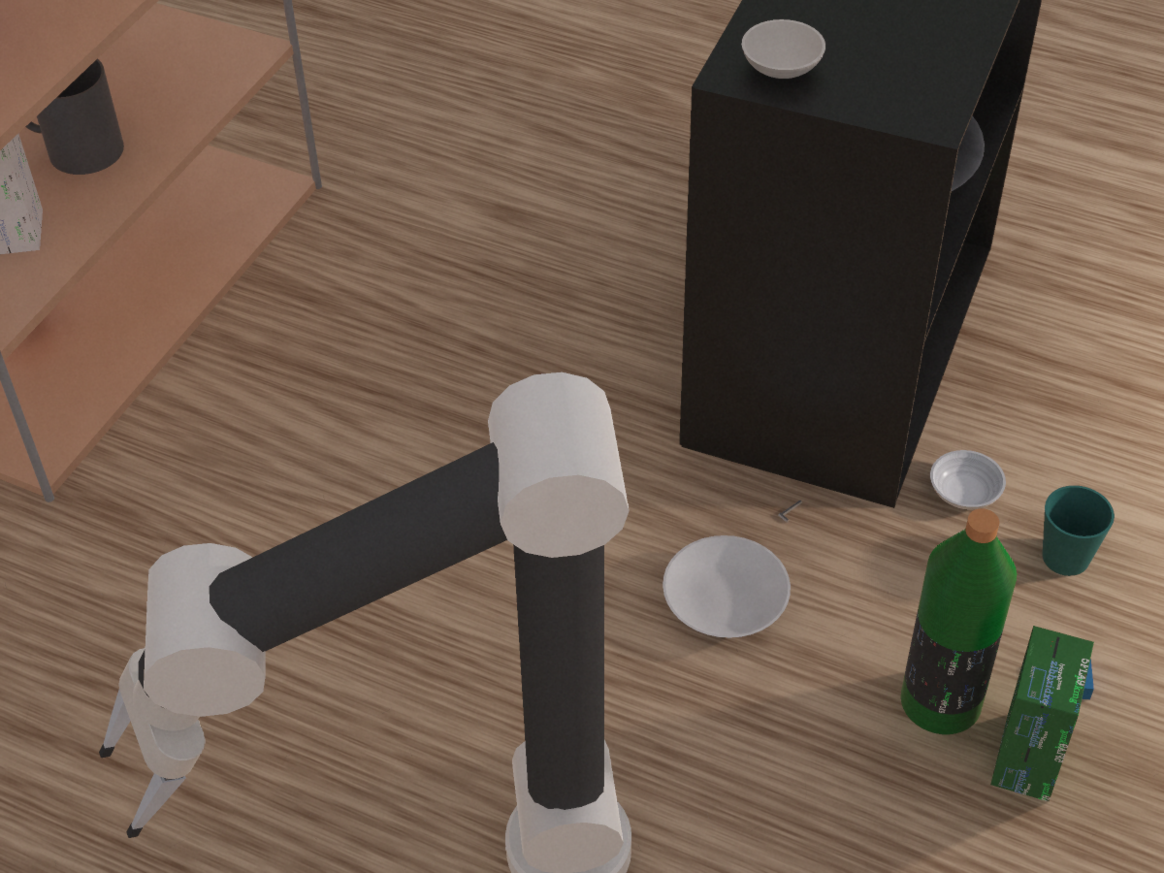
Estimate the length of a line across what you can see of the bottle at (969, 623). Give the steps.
Real span ≈ 8.6 cm
Edges: (917, 609), (1002, 632)
Span in the image = √((1002 − 917)² + (632 − 609)²) = 88 px
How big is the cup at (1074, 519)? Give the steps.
Real span ≈ 10.2 cm
Edges: (1048, 567), (1092, 489)
Span in the image = √((1092 − 1048)² + (567 − 489)²) = 90 px
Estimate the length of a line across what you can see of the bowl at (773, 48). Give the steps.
Real span ≈ 8.2 cm
Edges: (743, 48), (824, 48)
Span in the image = 824 − 743 = 81 px
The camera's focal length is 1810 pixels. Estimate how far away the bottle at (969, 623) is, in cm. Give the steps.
Depth = focal length × real span ÷ span in the image = 1810 × 8.6 ÷ 88 = 176.9 cm
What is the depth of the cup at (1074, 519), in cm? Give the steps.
Depth = focal length × real span ÷ span in the image = 1810 × 10.2 ÷ 90 = 205.1 cm
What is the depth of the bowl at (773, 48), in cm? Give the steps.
Depth = focal length × real span ÷ span in the image = 1810 × 8.2 ÷ 81 = 183.2 cm
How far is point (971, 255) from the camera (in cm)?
243.4
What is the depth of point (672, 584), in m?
2.062
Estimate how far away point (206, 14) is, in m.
2.840
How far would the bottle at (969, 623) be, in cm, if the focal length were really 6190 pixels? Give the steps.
Depth = focal length × real span ÷ span in the image = 6190 × 8.6 ÷ 88 = 604.9 cm
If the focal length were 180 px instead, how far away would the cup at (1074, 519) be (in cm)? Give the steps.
Depth = focal length × real span ÷ span in the image = 180 × 10.2 ÷ 90 = 20.4 cm
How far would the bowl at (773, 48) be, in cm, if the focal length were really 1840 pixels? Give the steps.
Depth = focal length × real span ÷ span in the image = 1840 × 8.2 ÷ 81 = 186.3 cm
